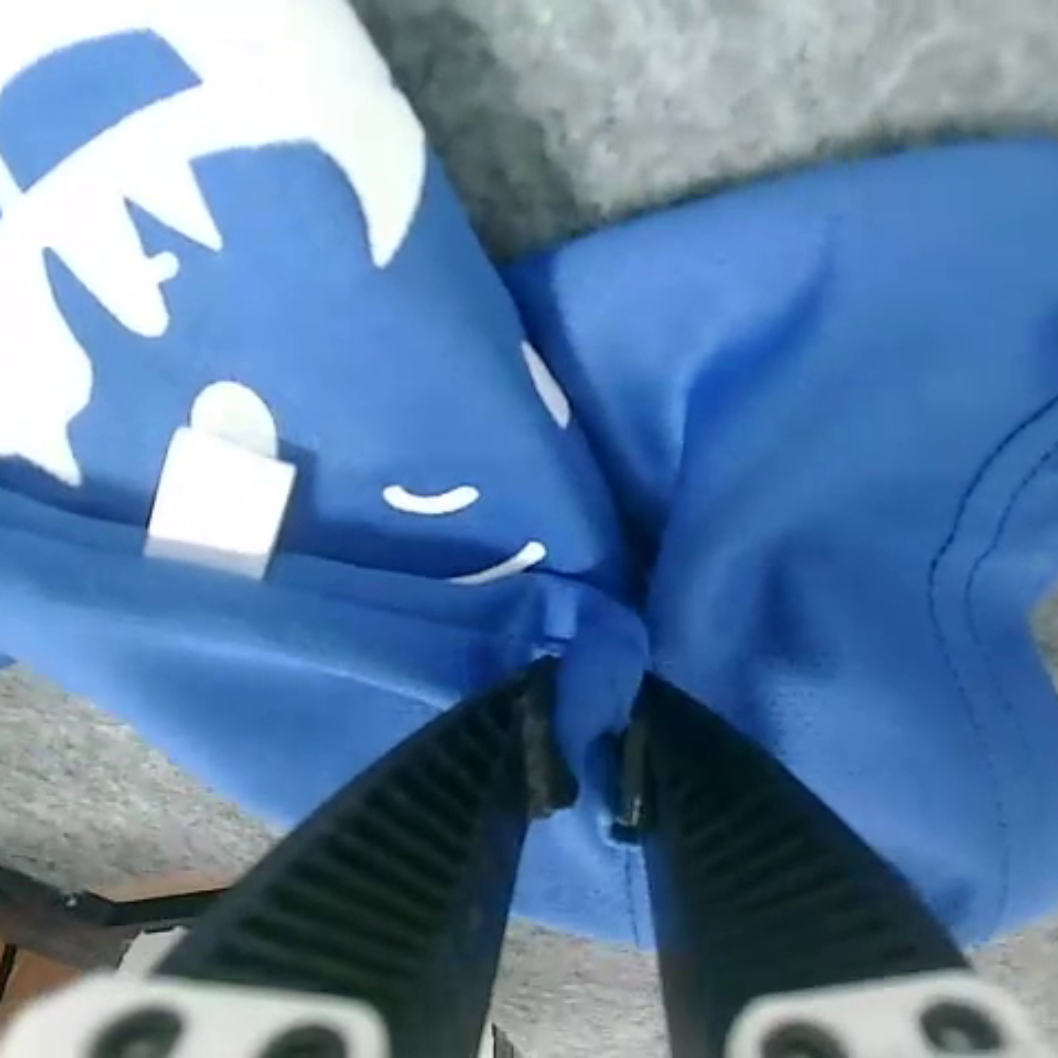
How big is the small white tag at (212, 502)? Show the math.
Real size ~ 1.5 cm
Opposite edges: (160, 489), (281, 520)
Size in the image = sqrt((281 - 160)**2 + (520 - 489)**2) = 125 px
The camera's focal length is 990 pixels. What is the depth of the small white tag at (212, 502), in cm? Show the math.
Depth = focal length * real size / size in the image = 990 * 1.5 / 125 = 11.9 cm
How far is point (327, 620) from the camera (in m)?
0.12
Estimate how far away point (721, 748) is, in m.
0.11
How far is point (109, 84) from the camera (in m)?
0.10
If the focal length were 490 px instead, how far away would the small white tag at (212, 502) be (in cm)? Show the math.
Depth = focal length * real size / size in the image = 490 * 1.5 / 125 = 5.9 cm
